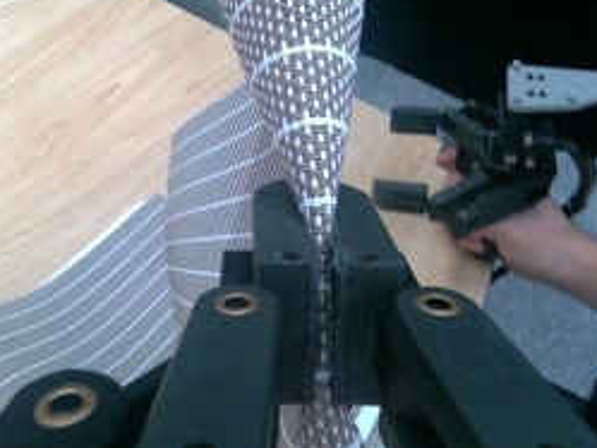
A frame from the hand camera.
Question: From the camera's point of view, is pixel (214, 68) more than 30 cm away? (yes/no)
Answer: yes

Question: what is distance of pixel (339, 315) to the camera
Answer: around 8.8 cm

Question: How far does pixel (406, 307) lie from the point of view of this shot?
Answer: around 7.7 cm

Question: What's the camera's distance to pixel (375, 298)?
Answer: around 8.6 cm

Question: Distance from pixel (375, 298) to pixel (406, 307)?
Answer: around 1.0 cm

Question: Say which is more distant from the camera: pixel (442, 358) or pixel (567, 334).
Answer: pixel (567, 334)

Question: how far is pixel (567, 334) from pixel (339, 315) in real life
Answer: around 144.4 cm

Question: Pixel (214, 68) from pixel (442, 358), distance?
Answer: around 51.4 cm

